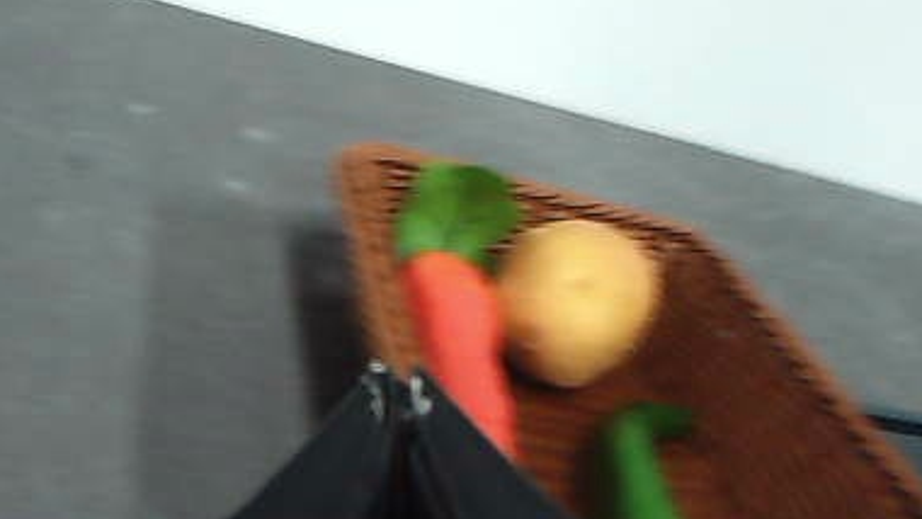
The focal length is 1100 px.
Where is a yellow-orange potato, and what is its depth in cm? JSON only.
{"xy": [576, 299], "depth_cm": 41.7}
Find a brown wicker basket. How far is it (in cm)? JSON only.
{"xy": [818, 454], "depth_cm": 40.1}
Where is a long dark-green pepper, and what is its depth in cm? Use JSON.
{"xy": [653, 510], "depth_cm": 34.4}
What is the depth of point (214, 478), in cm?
34.4
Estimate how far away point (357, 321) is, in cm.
45.9
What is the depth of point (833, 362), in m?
0.60
